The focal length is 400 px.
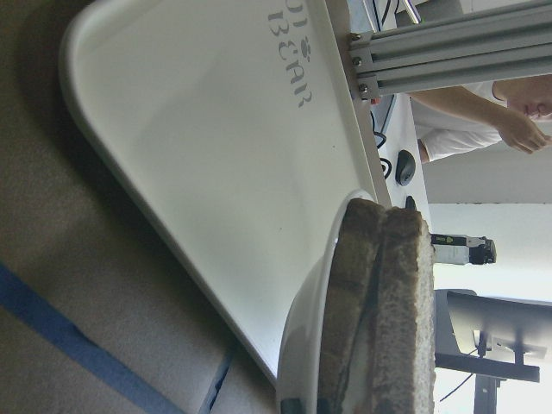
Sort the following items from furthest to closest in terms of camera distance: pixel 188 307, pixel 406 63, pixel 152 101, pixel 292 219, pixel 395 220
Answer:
pixel 406 63 > pixel 292 219 > pixel 188 307 > pixel 152 101 > pixel 395 220

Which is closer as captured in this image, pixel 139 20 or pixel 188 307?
pixel 139 20

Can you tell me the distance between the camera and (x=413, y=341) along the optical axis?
0.148m

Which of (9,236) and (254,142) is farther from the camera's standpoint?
(254,142)

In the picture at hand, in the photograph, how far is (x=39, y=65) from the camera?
151 millimetres

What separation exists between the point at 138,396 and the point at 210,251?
8.3 centimetres

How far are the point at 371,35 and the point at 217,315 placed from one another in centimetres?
34.6

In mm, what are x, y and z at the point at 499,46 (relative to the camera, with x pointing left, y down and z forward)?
(-221, -162, 396)

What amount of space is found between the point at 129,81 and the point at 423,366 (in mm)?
175

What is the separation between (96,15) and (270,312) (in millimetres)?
218

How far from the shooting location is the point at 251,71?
27.8 cm

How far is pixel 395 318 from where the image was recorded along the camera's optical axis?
15.3cm

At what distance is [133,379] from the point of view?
19.1cm

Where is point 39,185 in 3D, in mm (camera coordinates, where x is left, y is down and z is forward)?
(89, -9, 151)

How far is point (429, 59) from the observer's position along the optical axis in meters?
0.431

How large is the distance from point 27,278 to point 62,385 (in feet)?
0.154

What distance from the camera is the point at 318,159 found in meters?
0.380

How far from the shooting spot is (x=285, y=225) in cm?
32.0

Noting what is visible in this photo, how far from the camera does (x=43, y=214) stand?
0.501ft

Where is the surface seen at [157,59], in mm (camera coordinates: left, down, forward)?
(60, -75, 201)

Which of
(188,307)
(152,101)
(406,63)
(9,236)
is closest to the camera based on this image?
(9,236)

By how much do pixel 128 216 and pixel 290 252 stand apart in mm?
165
